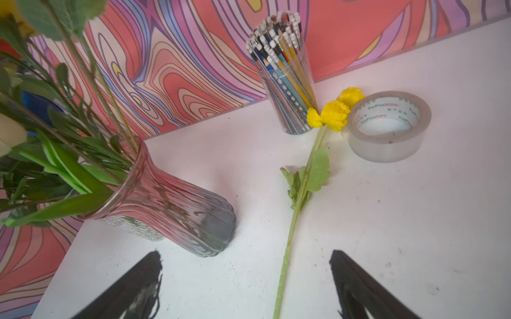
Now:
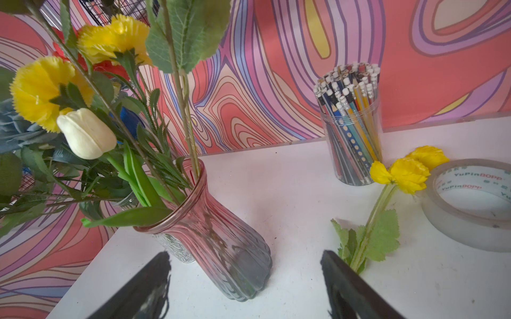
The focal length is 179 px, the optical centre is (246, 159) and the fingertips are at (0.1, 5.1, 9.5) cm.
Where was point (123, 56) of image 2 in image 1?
[1, 27]
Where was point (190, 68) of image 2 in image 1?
[81, 32]
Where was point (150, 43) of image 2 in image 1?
[23, 4]
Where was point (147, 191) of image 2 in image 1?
[83, 179]
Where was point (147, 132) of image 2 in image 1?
[66, 116]
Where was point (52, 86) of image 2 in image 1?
out of view
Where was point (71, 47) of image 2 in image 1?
out of view
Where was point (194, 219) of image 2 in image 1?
[145, 196]
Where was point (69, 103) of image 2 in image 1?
out of view
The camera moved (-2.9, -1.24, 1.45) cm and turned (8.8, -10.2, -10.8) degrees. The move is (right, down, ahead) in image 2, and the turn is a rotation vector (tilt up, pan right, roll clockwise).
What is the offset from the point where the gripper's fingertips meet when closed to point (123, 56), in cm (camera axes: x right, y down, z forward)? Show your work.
Same point in image 1: (1, 27)
Lens distortion: small, but non-square pixels can throw off triangulation
Depth by eye ≈ 18.3 cm
Right of the camera ≈ -12.6 cm
Down from the camera ≈ -9.8 cm
From the fingertips = (right, down, depth) − fingertips = (-12.6, -9.8, 18.3) − (0.1, 5.1, 9.5) = (-12.7, -14.9, 8.8) cm
Between the fingers? no
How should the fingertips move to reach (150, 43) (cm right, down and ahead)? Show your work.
Same point in image 1: (23, 4)
Lens distortion: small, but non-square pixels can throw off triangulation
Depth by eye ≈ 13.6 cm
Right of the camera ≈ -7.3 cm
Down from the camera ≈ -8.2 cm
From the fingertips = (right, down, depth) − fingertips = (-7.3, -8.2, 13.6) − (0.1, 5.1, 9.5) = (-7.4, -13.3, 4.1) cm
Between the fingers? no
